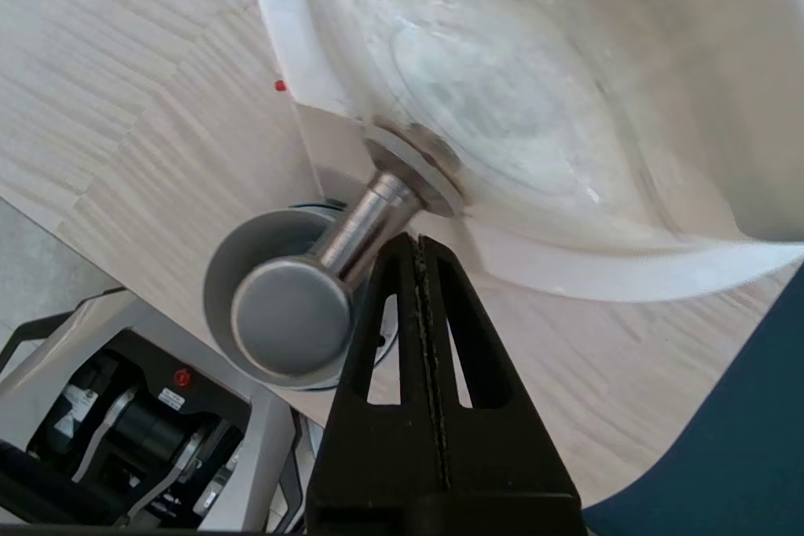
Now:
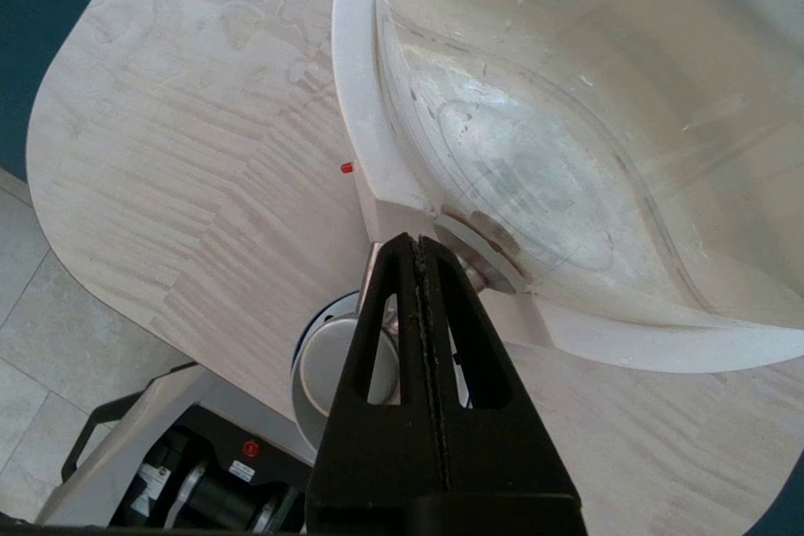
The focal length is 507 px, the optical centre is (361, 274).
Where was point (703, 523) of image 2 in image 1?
[595, 471]
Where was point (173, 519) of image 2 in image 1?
[97, 441]
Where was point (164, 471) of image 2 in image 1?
[91, 394]
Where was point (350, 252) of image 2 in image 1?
[281, 174]
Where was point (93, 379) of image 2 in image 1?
[22, 296]
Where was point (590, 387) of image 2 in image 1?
[508, 335]
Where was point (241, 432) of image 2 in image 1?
[174, 361]
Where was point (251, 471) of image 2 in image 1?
[180, 400]
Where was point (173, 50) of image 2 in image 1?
out of view
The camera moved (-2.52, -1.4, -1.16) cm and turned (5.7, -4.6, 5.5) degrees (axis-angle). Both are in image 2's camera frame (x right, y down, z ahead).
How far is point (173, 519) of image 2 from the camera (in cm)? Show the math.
Same point in image 1: (97, 441)
Lens distortion: small
With the camera's turn undone = (97, 441) rotated by (-5.7, 4.6, -5.5) degrees = (157, 515)
Shift in x = 157 - 173 = -16 px
Pixels from centre = 157 - 361 = -204 px
Depth = (focal length × move right - pixels from centre × move ahead) / shift = (507 × (-2.52) - (-204) × (-1.16)) / (-16) = (-1277.64 - 236.64) / (-16) = -1514.28 / (-16) = 94.6 cm
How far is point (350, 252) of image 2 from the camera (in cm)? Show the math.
Same point in image 1: (281, 174)
Lens distortion: small
With the camera's turn undone = (281, 174) rotated by (-5.7, 4.6, -5.5) degrees = (316, 232)
Shift in x = 316 - 350 = -34 px
Pixels from centre = 316 - 361 = -45 px
Depth = (focal length × move right - pixels from centre × move ahead) / shift = (507 × (-2.52) - (-45) × (-1.16)) / (-34) = (-1277.64 - 52.2) / (-34) = -1329.84 / (-34) = 39.1 cm
